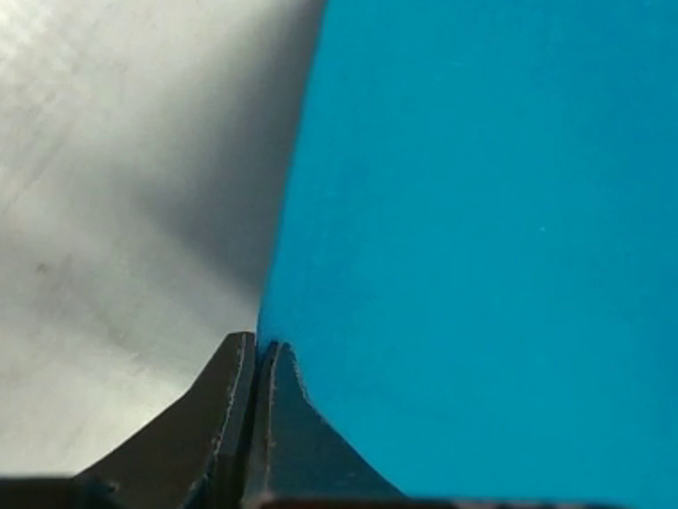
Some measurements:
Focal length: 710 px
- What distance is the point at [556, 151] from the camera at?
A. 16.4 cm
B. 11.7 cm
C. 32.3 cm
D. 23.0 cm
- C.
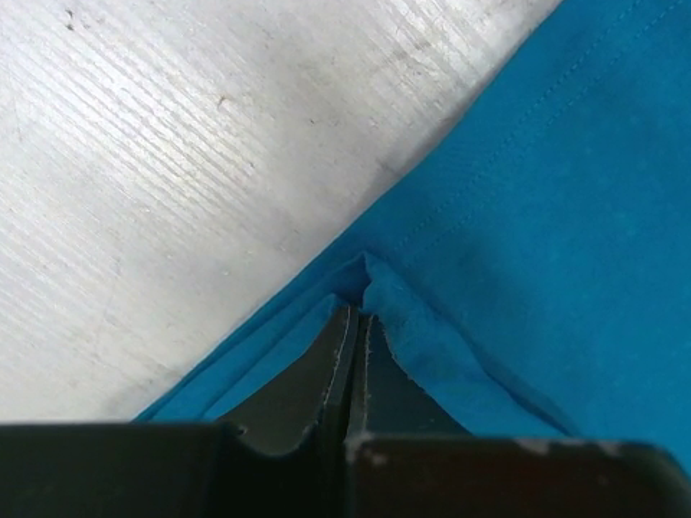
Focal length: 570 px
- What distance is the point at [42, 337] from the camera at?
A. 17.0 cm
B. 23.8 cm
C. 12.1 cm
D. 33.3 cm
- A.
